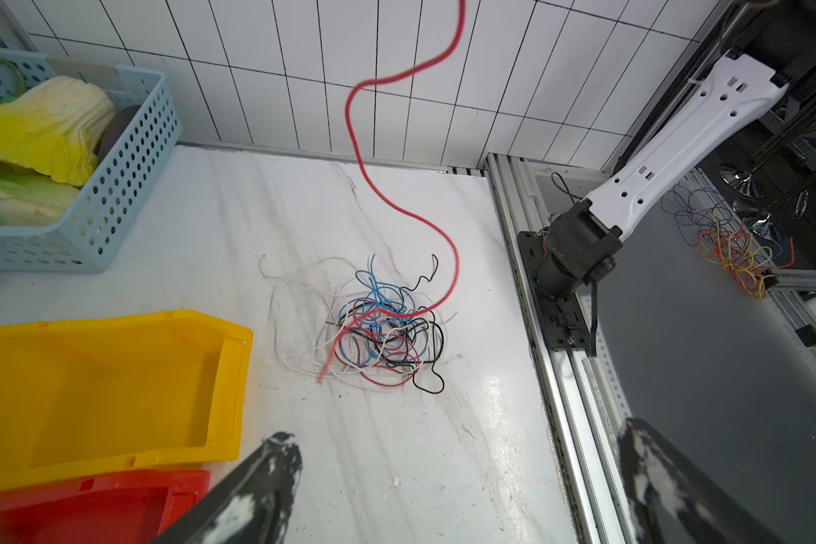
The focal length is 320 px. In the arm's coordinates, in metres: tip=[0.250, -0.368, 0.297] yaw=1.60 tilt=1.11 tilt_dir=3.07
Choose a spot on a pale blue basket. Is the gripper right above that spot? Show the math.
Pale blue basket: at (75, 245)
Where the gripper would land: (385, 490)
Offset right in the picture ≈ -0.336 m
Offset up in the picture ≈ 0.192 m
Picture right, in the arm's axes = (cos(yaw), sin(yaw)) = (cos(1.60), sin(1.60)) = (-0.029, 1.000)
Picture up, in the arm's axes = (-sin(yaw), cos(yaw)) = (-1.000, -0.029)
Move = offset right * picture right + offset up * picture up = -0.336 * (-0.029, 1.000) + 0.192 * (-1.000, -0.029) = (-0.182, -0.342) m
Target = tip + move = (0.250, -0.368) + (-0.182, -0.342) = (0.068, -0.710) m
Distance to move = sqrt((-0.182)^2 + (-0.342)^2) = 0.387 m
Lined up (within 0.02 m)? 0.387 >= 0.02, so no
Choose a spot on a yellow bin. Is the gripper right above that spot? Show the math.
Yellow bin: at (94, 397)
Where the gripper would land: (385, 490)
Offset right in the picture ≈ -0.281 m
Offset up in the picture ≈ 0.068 m
Picture right, in the arm's axes = (cos(yaw), sin(yaw)) = (cos(1.60), sin(1.60)) = (-0.029, 1.000)
Picture up, in the arm's axes = (-sin(yaw), cos(yaw)) = (-1.000, -0.029)
Move = offset right * picture right + offset up * picture up = -0.281 * (-0.029, 1.000) + 0.068 * (-1.000, -0.029) = (-0.060, -0.283) m
Target = tip + move = (0.250, -0.368) + (-0.060, -0.283) = (0.190, -0.651) m
Distance to move = sqrt((-0.060)^2 + (-0.283)^2) = 0.289 m
Lined up (within 0.02 m)? 0.289 >= 0.02, so no
